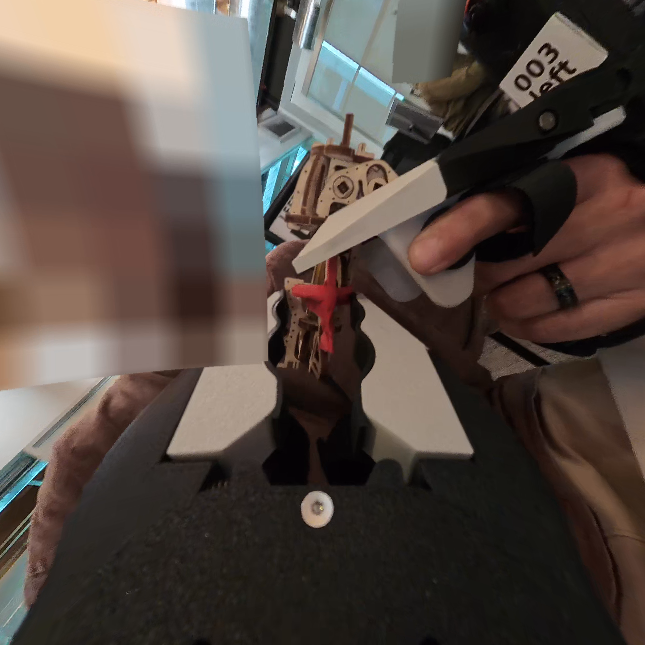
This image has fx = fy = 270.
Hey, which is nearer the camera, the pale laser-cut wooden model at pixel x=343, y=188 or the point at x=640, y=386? pale laser-cut wooden model at pixel x=343, y=188
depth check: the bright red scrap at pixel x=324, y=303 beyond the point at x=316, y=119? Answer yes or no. no
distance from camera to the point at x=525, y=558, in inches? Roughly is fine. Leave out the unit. 2
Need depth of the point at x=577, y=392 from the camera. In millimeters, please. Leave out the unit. 314
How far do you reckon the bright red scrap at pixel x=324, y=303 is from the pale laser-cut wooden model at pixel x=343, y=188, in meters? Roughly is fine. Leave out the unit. 0.05
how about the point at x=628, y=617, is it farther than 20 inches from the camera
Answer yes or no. no
